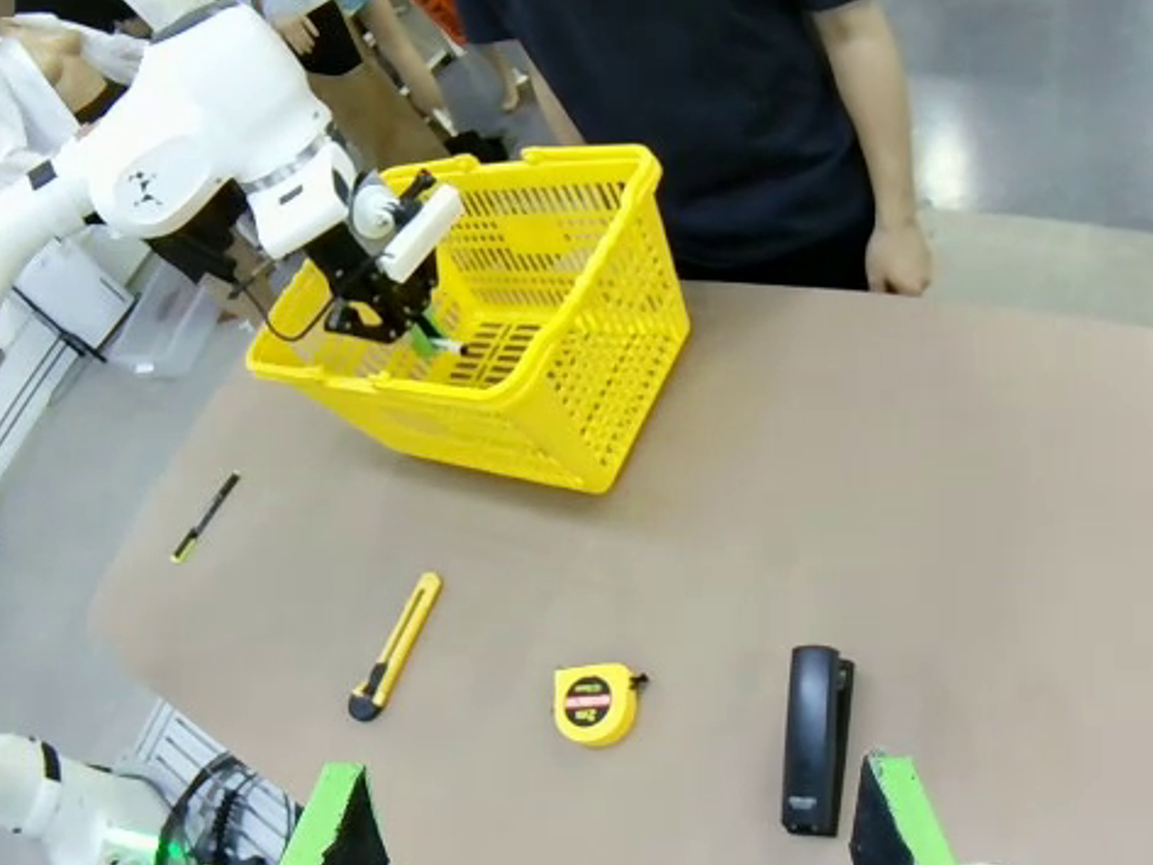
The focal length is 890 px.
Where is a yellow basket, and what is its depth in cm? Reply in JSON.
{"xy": [527, 230], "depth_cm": 79.6}
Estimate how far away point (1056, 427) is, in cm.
59.3
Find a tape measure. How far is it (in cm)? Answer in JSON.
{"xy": [593, 700], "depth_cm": 62.5}
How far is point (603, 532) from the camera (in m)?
0.727
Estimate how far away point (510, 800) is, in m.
0.636
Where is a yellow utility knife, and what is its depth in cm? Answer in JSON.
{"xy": [371, 695], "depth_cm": 73.2}
